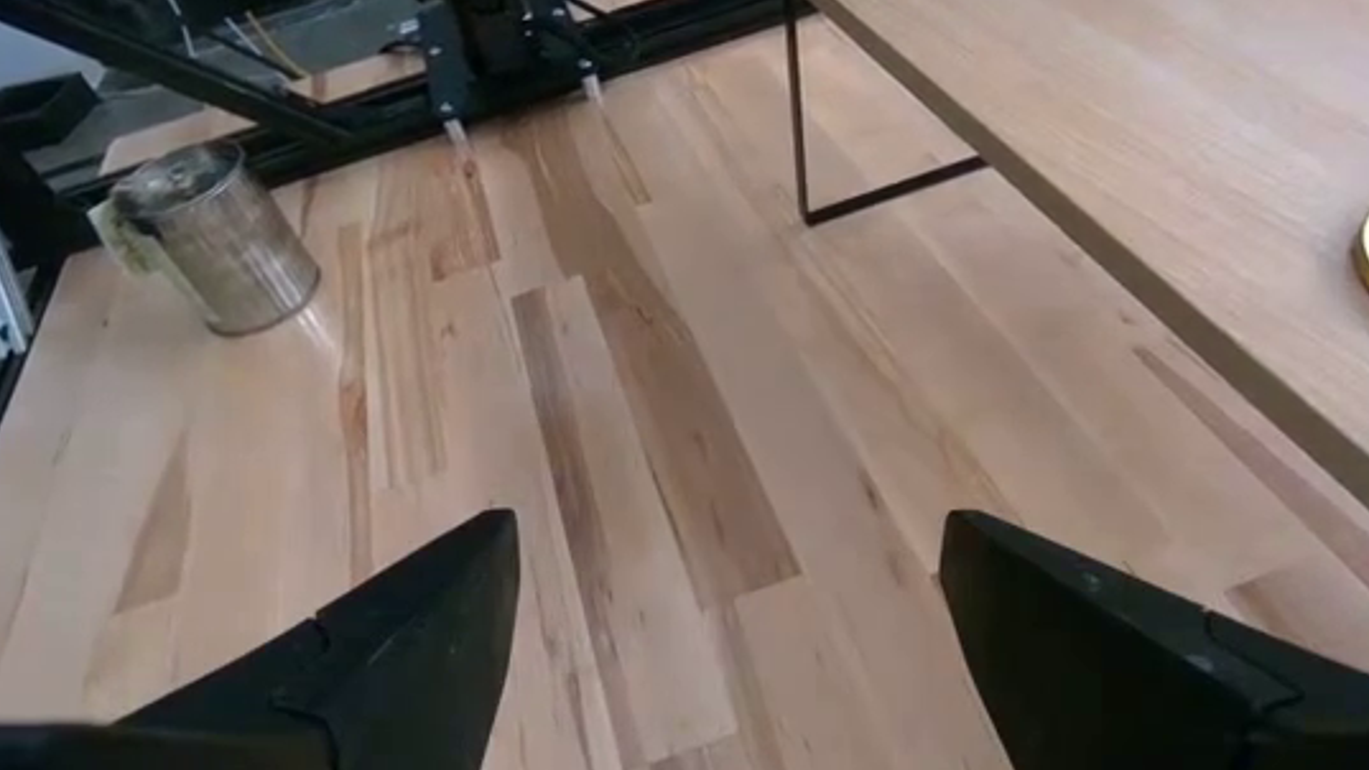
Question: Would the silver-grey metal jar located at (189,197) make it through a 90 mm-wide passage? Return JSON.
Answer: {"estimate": true}

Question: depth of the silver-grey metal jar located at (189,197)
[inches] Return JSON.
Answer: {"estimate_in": 18.4}

